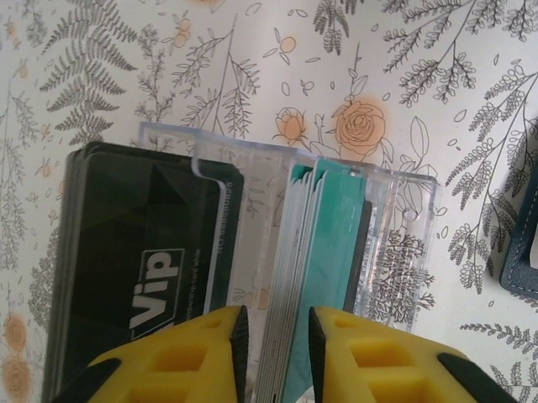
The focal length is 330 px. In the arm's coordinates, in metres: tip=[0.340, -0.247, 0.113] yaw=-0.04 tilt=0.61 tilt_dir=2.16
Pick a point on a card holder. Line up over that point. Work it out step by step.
Card holder: at (518, 277)
Spot straight below the gripper: (297, 305)
Error right in the picture ≈ 0.080 m
Error up in the picture ≈ -0.001 m
Picture right, in the arm's axes = (cos(yaw), sin(yaw)) = (cos(-0.04), sin(-0.04)) = (0.999, -0.040)
Picture up, in the arm's axes = (-sin(yaw), cos(yaw)) = (0.040, 0.999)
Move = error right × picture right + error up × picture up = 0.080 × (0.999, -0.040) + (-0.001) × (0.040, 0.999) = (0.080, -0.004) m
Goal = tip + move = (0.340, -0.247) + (0.080, -0.004) = (0.420, -0.251) m
Distance to move = √(0.080² + (-0.004)²) = 0.080 m
Already lined up (within 0.02 m)? 0.080 ≥ 0.02, so no
